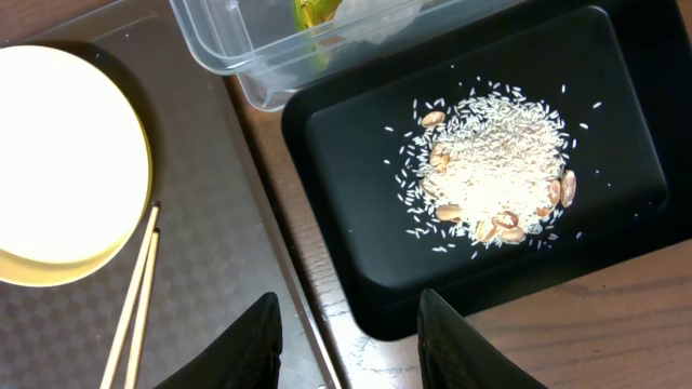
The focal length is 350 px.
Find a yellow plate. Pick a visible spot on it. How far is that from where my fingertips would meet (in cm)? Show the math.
Where the fingertips would meet: pixel (342, 321), depth ≈ 9.5 cm
Yellow plate: pixel (76, 156), depth ≈ 28.5 cm
Ahead = object depth − fingertip depth = 28.5 − 9.5 = 19.0 cm
Right of the fingertips ≈ -21.9 cm
Down from the fingertips ≈ -6.5 cm
Straight-line distance = √(ahead² + right² + down²) = √(19.0² + (-21.9)² + (-6.5)²) = 29.7 cm
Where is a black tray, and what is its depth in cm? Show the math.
Position in the image: (607, 48)
Edge pixels: (465, 27), (555, 284)
Size in the image = √((555 − 465)² + (284 − 27)²) = 272 px
Physical size ≈ 19.6 cm
Distance = focal length × physical size / size in the image = 350 × 19.6 / 272 = 25.2 cm
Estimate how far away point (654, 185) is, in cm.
27.0
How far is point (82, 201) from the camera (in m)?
0.29
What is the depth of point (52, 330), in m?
0.30
